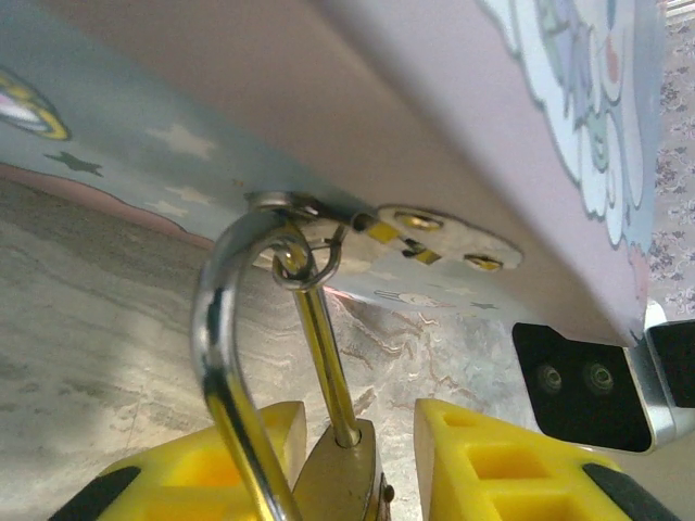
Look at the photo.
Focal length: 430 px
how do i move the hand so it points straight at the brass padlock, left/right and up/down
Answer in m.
Move 0.003 meters left and 0.006 meters down to align with the brass padlock.
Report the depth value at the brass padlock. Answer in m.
Somewhere near 0.086 meters.
